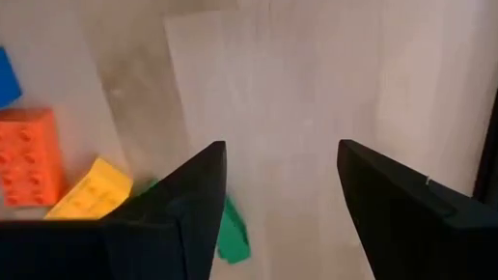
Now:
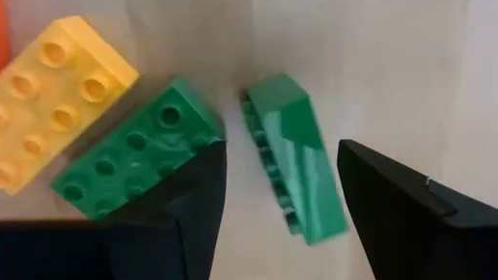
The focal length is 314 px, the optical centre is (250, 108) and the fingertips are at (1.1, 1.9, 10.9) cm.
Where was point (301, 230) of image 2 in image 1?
[223, 256]
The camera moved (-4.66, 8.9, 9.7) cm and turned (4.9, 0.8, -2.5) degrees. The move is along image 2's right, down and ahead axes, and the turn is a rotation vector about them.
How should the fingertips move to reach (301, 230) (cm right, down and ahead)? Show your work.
In image 1: (223, 256)
Lens distortion: small
Without the rotation = (223, 256) rotated by (-4.9, -0.8, 2.5) degrees = (210, 289)
Disparity in x = 210 − 301 = -91 px
Pixels from centre = 210 − 250 = -40 px
Depth = (focal length × move right − pixels from centre × move ahead) / disparity = (314 × (-4.66) − (-40) × 9.7) / (-91) = (-1463.24 − (-388)) / (-91) = -1075.24 / (-91) = 11.8 cm
Right of the camera = (x − centre x) × depth / focal length = (301 − 250) × 11.8 / 314 = 1.9 cm
Down from the camera = (y − centre y) × depth / focal length = (230 − 108) × 11.8 / 314 = 4.6 cm
From the fingertips = (right, down, depth) − fingertips = (1.9, 4.6, 11.8) − (1.1, 1.9, 10.9) = (0.8, 2.7, 0.9) cm
Between the fingers? no
